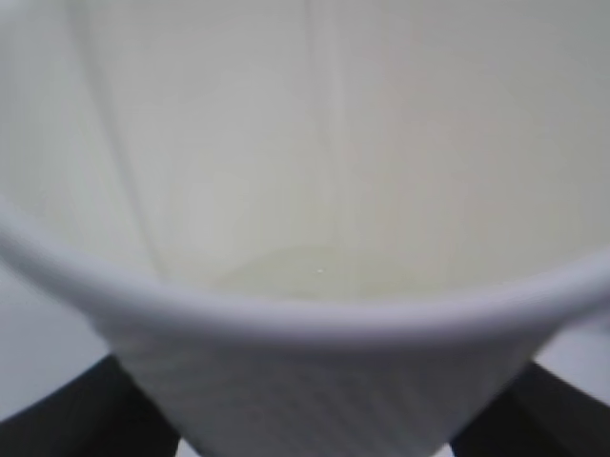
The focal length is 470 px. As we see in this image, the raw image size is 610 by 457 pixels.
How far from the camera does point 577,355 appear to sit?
32.8 centimetres

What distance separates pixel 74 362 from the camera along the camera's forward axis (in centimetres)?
35.2

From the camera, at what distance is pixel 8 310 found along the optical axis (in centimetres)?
39.1

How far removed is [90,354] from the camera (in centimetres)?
35.7

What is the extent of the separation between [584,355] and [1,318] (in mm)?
445

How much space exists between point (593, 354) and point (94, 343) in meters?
0.364

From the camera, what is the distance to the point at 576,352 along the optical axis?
0.330 m

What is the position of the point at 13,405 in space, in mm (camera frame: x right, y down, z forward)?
(-202, 133, 327)

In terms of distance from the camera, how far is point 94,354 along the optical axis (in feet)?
1.169

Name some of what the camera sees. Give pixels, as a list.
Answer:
- cup [315, 143]
- little water [305, 271]

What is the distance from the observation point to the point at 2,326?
37.9cm

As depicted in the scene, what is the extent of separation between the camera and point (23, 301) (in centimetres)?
39.9

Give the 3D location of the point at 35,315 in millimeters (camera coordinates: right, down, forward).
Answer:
(-220, 84, 387)
